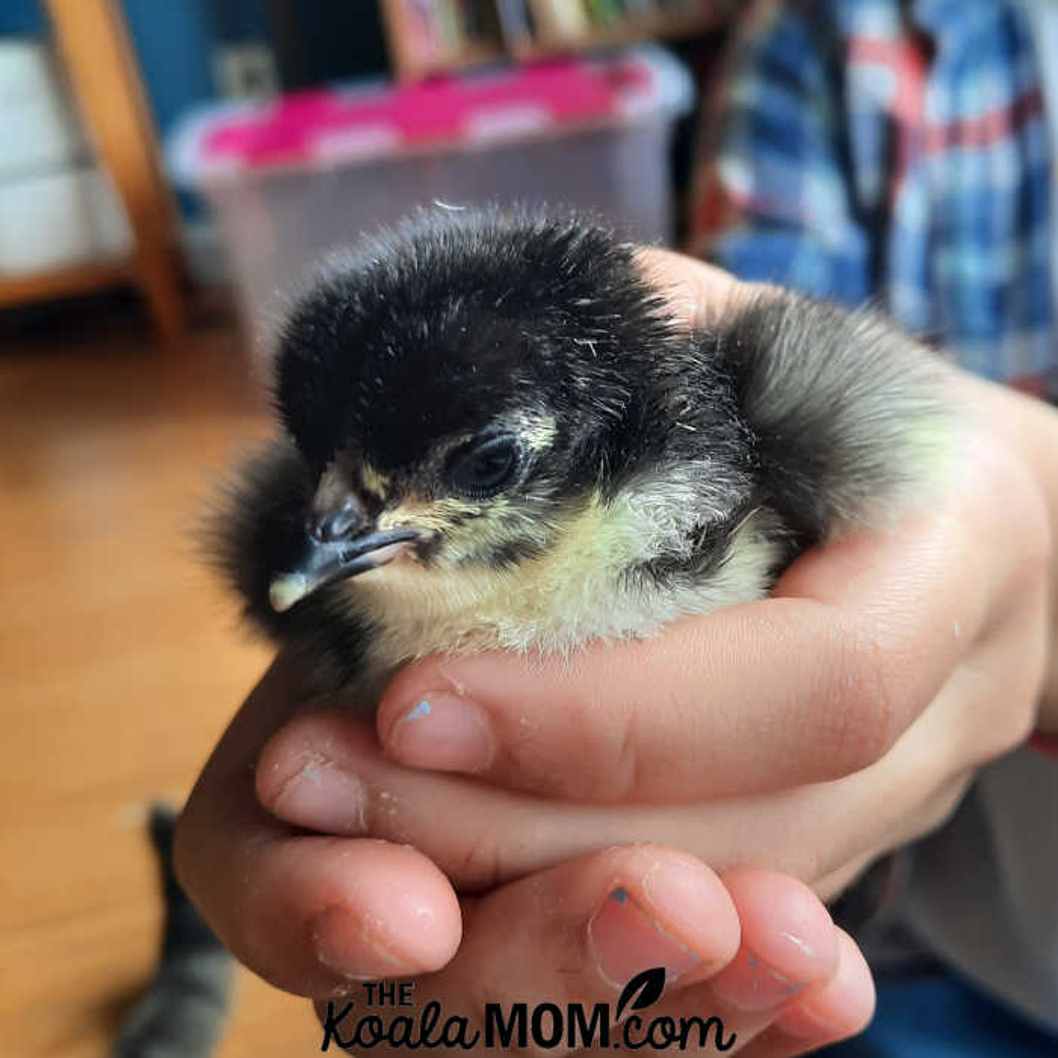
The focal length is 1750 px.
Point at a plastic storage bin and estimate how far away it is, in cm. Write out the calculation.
Location: (428, 157)
Endpoints: (183, 180), (686, 108)
Apparent size = sqrt((686 - 183)^2 + (180 - 108)^2) = 508 px
Physical size ≈ 41.7 cm
Distance from the camera = focal length * physical size / apparent size = 1750 * 41.7 / 508 = 143.7 cm
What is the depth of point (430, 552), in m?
0.57
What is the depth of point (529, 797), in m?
0.59
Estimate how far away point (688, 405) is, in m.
0.57
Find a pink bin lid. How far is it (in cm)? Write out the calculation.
Location: (428, 112)
Endpoints: (174, 153), (682, 80)
Apparent size = sqrt((682 - 174)^2 + (153 - 80)^2) = 513 px
Physical size ≈ 42.3 cm
Distance from the camera = focal length * physical size / apparent size = 1750 * 42.3 / 513 = 144.3 cm
